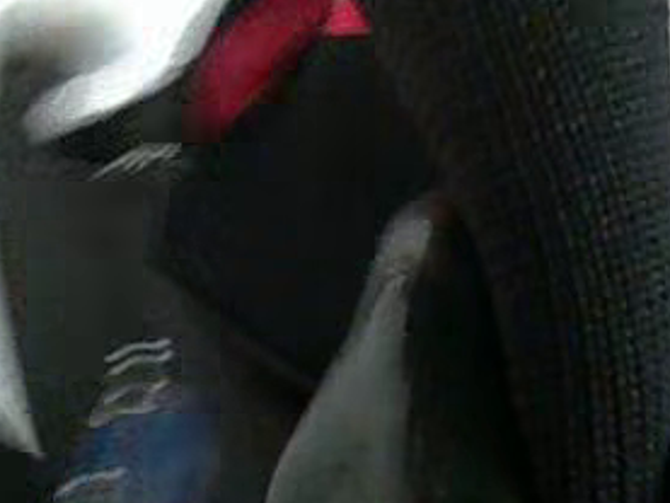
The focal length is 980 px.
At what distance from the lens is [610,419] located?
0.193 feet

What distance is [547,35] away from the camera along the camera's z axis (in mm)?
56

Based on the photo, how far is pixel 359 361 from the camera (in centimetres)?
6.4

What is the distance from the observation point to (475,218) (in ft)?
0.20

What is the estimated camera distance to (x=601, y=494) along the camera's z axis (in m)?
0.06

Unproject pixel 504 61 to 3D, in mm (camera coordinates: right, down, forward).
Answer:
(10, -11, 57)

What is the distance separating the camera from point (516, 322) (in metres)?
0.06

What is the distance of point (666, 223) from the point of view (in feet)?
0.19

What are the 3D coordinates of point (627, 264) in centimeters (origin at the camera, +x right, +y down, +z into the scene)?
(1.8, 0.1, 5.8)

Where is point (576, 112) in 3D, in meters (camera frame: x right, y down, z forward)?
(0.014, -0.008, 0.056)

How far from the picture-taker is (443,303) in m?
0.07

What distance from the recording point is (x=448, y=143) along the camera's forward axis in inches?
2.43
